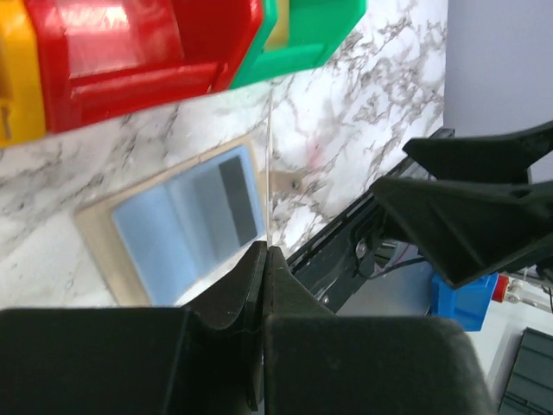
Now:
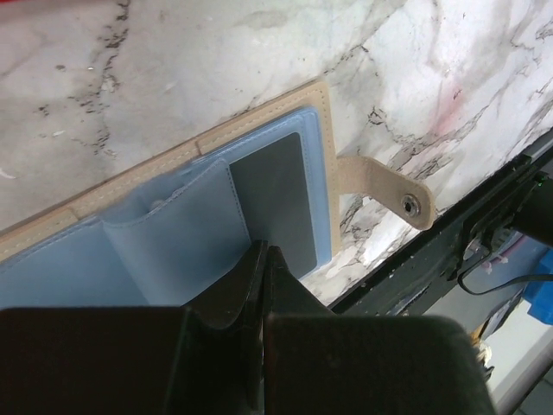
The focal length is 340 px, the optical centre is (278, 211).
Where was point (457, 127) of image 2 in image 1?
[323, 164]
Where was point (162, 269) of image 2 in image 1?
[184, 216]
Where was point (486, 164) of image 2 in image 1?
[351, 190]
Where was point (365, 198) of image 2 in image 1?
[279, 200]
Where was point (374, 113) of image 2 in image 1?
[274, 152]
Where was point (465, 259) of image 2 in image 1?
[359, 258]
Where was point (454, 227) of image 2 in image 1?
[344, 234]
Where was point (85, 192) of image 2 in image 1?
[156, 175]
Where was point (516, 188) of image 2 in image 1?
[379, 208]
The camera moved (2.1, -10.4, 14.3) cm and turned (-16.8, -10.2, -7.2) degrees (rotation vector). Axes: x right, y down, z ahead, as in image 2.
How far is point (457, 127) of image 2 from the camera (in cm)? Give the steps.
Match in image 1: (323, 164)
Lens distortion: small
With the camera's turn undone = (323, 164) rotated by (16.8, 10.2, 7.2) degrees = (407, 61)
Shift in y = 61 − 127 = -66 px
Pixels from centre = 61 − 211 = -150 px
Depth = (focal length × move down − pixels from centre × move ahead) ÷ shift = (340 × (-10.4) − (-150) × 14.3) ÷ (-66) = (-3536 − (-2145)) ÷ (-66) = -1391 ÷ (-66) = 21.1 cm
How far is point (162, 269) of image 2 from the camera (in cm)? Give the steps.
Match in image 1: (184, 216)
Lens distortion: small
With the camera's turn undone = (184, 216) rotated by (16.8, 10.2, 7.2) degrees = (251, 107)
Shift in y = 107 − 269 = -162 px
Pixels from centre = 107 − 211 = -104 px
Depth = (focal length × move down − pixels from centre × move ahead) ÷ shift = (340 × (-10.4) − (-104) × 14.3) ÷ (-162) = (-3536 − (-1487.2)) ÷ (-162) = -2048.8 ÷ (-162) = 12.6 cm
